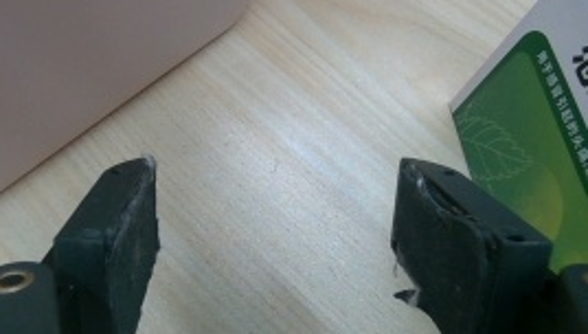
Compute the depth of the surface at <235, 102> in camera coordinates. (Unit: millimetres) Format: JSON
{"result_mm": 157}
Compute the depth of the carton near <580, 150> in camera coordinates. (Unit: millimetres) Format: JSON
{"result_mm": 119}
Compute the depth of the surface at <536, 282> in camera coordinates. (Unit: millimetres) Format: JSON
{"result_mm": 74}
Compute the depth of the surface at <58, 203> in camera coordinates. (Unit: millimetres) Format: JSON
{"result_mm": 131}
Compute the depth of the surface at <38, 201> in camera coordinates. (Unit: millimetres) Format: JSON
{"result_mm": 130}
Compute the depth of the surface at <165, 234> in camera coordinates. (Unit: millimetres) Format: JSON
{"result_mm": 133}
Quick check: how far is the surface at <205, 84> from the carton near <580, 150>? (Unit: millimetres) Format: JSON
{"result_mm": 106}
